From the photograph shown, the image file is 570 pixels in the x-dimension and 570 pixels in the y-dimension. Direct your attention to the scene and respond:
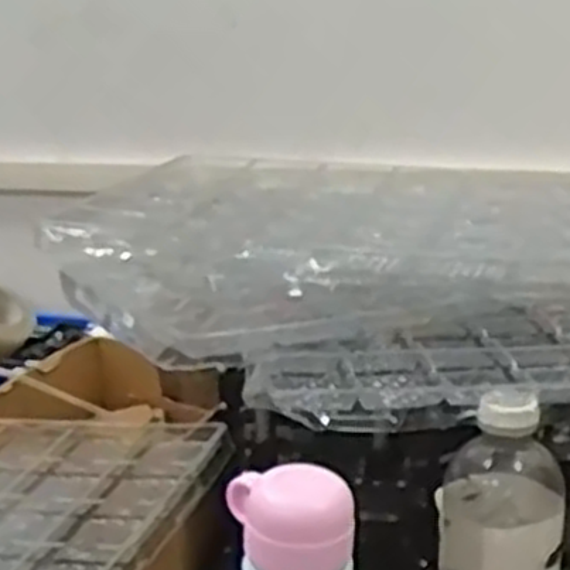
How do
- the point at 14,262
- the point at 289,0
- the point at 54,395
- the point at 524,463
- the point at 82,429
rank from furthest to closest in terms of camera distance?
the point at 14,262, the point at 289,0, the point at 54,395, the point at 82,429, the point at 524,463

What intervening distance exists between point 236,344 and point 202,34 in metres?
0.774

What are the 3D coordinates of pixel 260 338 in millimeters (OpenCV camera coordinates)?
(-17, 38, 706)

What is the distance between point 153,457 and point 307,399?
0.220 metres

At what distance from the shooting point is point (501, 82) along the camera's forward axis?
4.492 feet

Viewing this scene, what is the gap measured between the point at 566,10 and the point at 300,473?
0.913 meters

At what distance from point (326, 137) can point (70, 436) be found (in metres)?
0.741

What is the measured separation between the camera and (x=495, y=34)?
1.357 m

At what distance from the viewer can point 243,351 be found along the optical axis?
2.308 ft

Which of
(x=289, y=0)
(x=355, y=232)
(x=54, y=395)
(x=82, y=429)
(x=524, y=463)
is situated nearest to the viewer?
(x=524, y=463)

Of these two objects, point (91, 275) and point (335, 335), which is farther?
point (91, 275)

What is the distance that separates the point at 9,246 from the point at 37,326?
0.199 metres

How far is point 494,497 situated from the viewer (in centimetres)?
72.3

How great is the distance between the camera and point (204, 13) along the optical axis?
1.358 meters

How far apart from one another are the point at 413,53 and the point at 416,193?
1.572ft

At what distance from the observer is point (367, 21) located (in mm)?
1382

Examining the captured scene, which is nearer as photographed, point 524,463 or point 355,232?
point 524,463

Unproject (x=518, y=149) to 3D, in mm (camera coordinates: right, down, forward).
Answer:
(312, -180, 1382)

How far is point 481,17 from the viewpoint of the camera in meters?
1.365

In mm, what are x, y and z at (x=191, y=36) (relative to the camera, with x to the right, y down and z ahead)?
(-123, -327, 1380)

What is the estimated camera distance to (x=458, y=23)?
1.375 m

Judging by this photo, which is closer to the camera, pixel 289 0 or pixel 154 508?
pixel 154 508

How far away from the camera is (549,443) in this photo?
37.50 inches
